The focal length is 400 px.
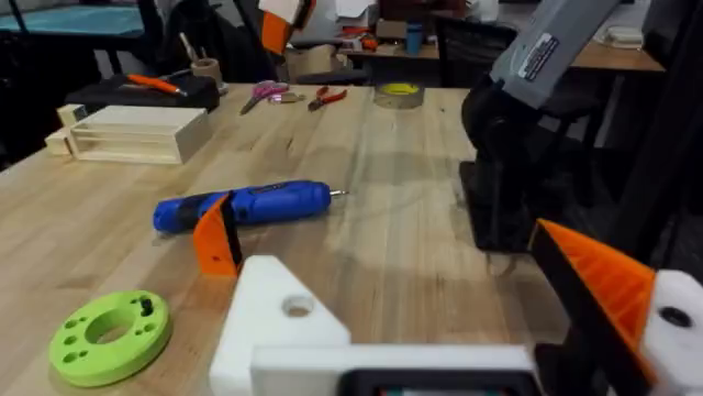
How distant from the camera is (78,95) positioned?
0.739 metres

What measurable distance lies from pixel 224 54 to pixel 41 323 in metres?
1.449

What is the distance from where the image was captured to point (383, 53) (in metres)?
1.978

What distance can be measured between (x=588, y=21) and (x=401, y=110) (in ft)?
1.521

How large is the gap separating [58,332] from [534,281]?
1.405 ft

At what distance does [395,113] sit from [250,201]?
1.401 ft

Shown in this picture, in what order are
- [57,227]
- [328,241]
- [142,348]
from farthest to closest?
[57,227], [328,241], [142,348]

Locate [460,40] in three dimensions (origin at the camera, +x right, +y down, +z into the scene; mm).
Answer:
(445, -641, 1585)

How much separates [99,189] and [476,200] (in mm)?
513

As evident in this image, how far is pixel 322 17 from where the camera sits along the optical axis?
7.725 ft

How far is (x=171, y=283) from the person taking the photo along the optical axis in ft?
1.319

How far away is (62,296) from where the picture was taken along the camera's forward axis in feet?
1.280

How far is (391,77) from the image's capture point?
6.920 feet

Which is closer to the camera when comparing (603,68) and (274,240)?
(274,240)

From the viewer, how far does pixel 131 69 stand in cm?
257.2

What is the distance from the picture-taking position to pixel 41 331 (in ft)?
1.162

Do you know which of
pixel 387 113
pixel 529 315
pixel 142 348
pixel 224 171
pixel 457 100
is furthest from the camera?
pixel 457 100

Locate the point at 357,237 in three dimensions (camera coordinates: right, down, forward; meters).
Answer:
(0.011, 0.040, 0.461)

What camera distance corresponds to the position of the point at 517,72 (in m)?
0.386

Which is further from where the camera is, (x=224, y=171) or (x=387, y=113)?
(x=387, y=113)

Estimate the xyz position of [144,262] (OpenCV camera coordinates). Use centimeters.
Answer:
(-22.0, 6.5, 43.1)

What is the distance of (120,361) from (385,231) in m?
0.285

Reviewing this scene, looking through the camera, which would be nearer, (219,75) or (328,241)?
(328,241)
